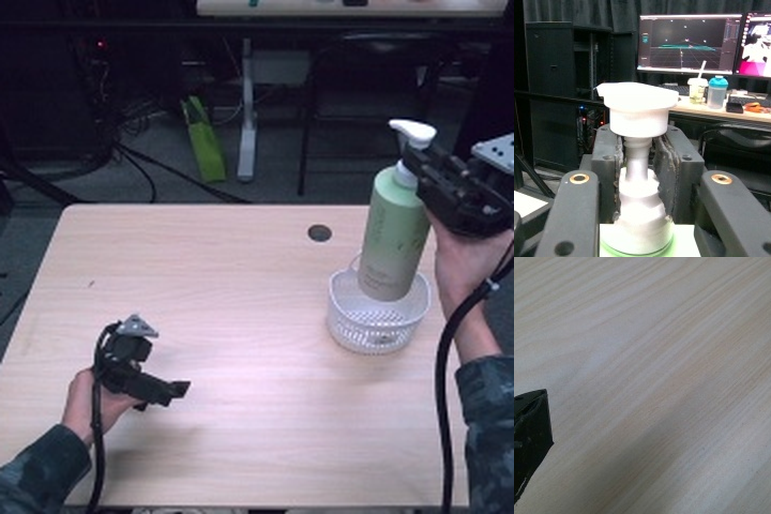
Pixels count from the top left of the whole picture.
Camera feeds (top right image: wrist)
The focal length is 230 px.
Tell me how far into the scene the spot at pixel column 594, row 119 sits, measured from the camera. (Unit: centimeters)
213.1
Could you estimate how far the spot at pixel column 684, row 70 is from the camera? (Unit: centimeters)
155.1
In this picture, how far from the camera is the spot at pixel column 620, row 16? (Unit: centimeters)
203.6
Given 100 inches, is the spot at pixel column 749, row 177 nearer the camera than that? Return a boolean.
true
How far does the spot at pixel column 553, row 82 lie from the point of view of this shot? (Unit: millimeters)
1590
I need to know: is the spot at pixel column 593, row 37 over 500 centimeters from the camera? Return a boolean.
false
